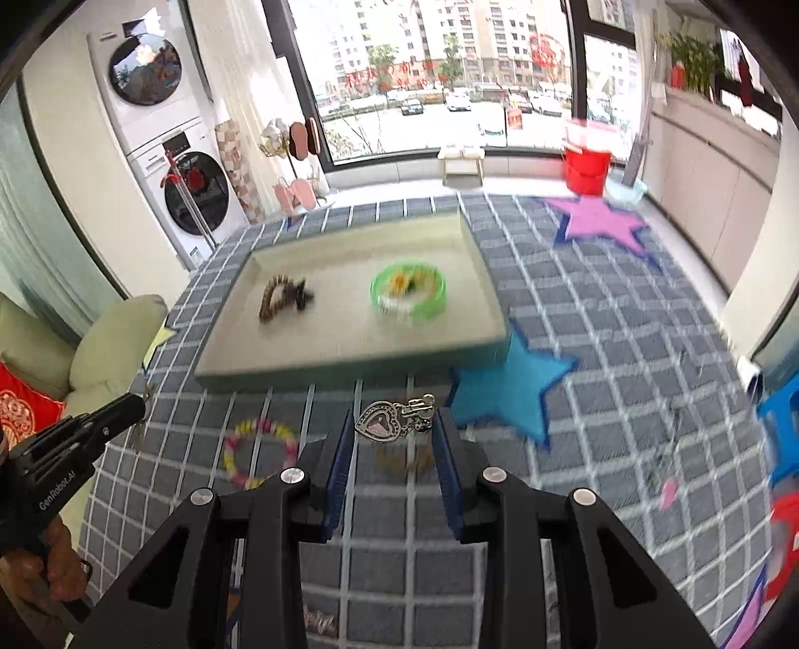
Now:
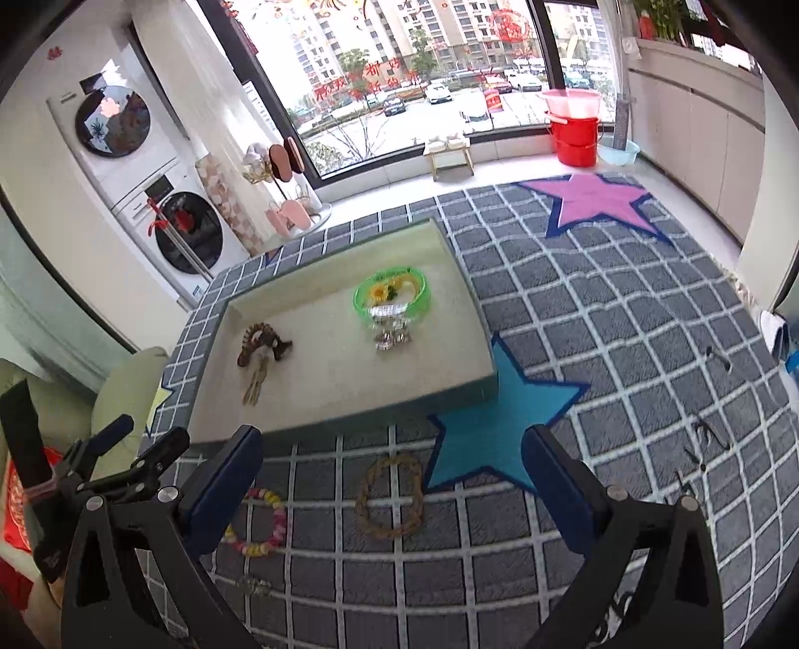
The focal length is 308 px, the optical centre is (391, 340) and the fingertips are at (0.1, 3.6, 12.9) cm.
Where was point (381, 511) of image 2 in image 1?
[396, 449]
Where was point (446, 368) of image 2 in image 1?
[464, 330]
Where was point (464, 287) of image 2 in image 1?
[484, 271]
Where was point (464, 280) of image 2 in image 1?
[485, 265]
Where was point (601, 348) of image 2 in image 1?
[593, 338]
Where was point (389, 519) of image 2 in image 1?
[403, 457]
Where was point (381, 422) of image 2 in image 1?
[401, 369]
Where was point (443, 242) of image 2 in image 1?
[468, 231]
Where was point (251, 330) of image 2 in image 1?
[275, 280]
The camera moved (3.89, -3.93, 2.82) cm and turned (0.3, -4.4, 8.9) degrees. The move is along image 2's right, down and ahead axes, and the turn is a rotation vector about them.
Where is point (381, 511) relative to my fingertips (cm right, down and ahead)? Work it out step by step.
Match in image 1: (396, 449)
Lens distortion: too large to triangulate
Depth ≈ 18.4 cm
Right of the camera ≈ -0.6 cm
Down from the camera ≈ 11.5 cm
From the fingertips = (right, down, depth) − fingertips = (-0.6, 11.5, 18.4) − (0.1, 3.6, 12.9) = (-0.7, 7.9, 5.5) cm
Between the fingers? no
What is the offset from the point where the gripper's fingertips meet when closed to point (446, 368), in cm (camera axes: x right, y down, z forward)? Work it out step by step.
Match in image 1: (464, 330)
Lens distortion: small
With the camera's turn undone = (464, 330) rotated by (-0.3, 4.4, -8.9) degrees = (487, 318)
Disparity in y = 318 − 368 = -50 px
Pixels from centre = 318 − 340 = -22 px
Depth = (focal length × move down − pixels from centre × move ahead) / disparity = (308 × (-3.93) − (-22) × 2.82) / (-50) = (-1210.44 − (-62.04)) / (-50) = -1148.4 / (-50) = 23.0 cm
Right of the camera = (x − centre x) × depth / focal length = (446 − 391) × 23.0 / 308 = 4.1 cm
Down from the camera = (y − centre y) × depth / focal length = (368 − 340) × 23.0 / 308 = 2.1 cm
From the fingertips = (right, down, depth) − fingertips = (4.1, 2.1, 23.0) − (0.1, 3.6, 12.9) = (4.0, -1.5, 10.1) cm
Between the fingers? no
